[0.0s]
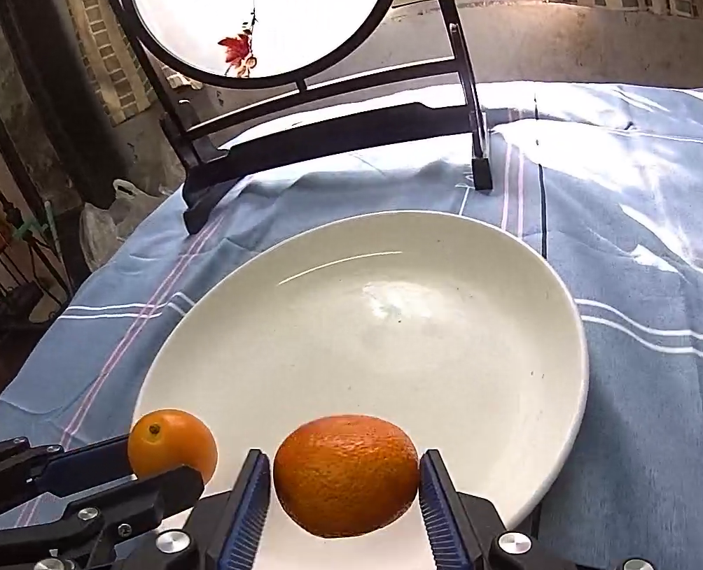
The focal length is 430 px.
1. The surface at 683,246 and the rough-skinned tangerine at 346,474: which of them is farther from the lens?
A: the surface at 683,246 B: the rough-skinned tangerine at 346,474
A
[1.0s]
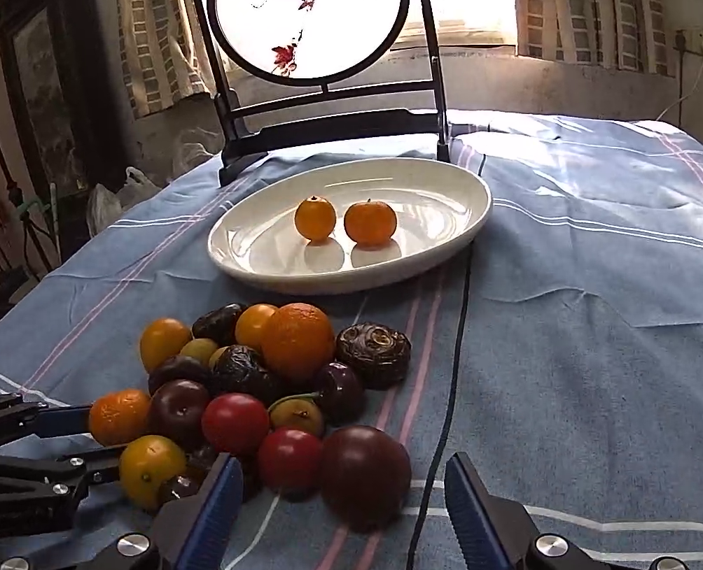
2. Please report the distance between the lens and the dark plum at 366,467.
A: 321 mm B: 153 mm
B
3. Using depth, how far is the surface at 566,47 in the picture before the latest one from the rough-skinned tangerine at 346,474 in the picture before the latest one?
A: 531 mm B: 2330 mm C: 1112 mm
C
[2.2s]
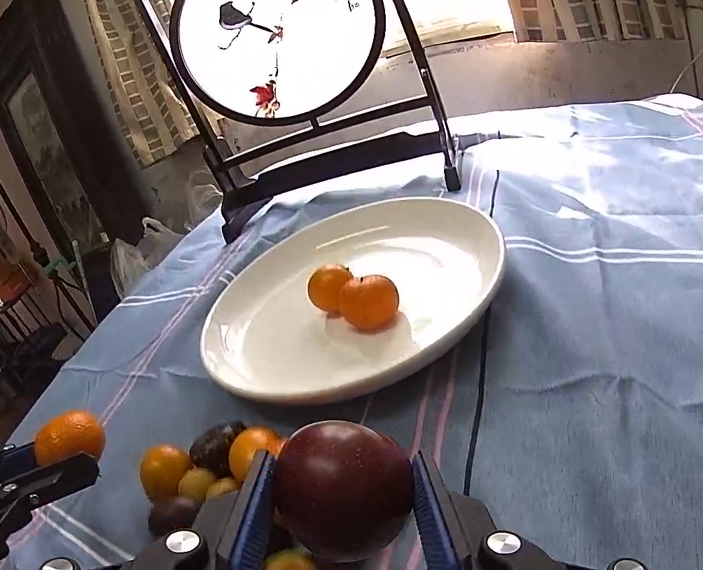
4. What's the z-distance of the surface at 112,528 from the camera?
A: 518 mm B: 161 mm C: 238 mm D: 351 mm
C
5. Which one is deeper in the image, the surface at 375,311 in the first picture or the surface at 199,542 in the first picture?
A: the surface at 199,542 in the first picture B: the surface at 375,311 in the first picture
B
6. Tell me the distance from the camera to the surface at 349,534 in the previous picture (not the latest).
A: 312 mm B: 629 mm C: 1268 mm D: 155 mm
D
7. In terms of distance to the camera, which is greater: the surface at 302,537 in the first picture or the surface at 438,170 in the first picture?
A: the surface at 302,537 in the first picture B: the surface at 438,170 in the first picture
B
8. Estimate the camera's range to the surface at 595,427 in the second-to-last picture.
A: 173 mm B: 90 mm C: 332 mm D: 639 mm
A
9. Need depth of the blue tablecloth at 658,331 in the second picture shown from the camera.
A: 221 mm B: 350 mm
A
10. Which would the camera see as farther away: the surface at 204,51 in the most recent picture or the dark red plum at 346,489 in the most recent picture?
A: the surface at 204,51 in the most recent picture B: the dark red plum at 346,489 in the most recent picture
A
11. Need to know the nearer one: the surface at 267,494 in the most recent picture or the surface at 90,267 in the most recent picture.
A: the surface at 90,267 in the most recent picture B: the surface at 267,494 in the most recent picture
B
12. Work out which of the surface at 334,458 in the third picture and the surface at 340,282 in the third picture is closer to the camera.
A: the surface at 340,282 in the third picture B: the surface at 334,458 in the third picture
B
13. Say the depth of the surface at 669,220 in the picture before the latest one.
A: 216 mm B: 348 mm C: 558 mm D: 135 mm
B
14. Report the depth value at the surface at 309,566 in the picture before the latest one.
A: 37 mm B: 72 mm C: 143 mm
C
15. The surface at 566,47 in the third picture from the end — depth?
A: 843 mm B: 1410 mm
A
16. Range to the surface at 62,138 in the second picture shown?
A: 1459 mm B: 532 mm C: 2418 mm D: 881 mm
A
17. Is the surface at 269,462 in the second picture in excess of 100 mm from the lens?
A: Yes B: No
A
